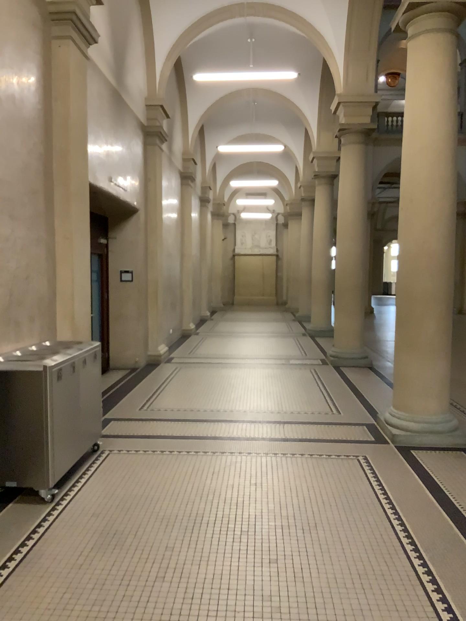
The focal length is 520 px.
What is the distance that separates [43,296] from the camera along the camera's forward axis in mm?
4777

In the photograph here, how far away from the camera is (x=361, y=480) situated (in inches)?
160

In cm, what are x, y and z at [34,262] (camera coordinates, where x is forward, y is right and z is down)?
(459, -175, -37)

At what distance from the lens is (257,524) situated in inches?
133

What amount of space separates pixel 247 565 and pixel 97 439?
2413 mm

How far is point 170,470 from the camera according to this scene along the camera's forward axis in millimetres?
4230

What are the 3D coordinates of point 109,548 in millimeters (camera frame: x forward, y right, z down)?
(3092, -730, 1454)

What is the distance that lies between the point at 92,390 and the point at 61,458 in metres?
0.97

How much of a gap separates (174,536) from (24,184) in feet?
10.1

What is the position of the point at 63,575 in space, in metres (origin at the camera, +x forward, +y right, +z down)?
(2.83, -0.92, 1.47)

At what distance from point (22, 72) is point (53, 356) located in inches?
93.9

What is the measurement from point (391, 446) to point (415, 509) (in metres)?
1.23

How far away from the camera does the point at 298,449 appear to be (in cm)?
475

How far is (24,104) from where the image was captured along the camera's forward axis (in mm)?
4375

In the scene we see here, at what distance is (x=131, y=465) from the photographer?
4.34 m

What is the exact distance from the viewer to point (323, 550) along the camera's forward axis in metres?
3.07

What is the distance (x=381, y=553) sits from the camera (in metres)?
3.03
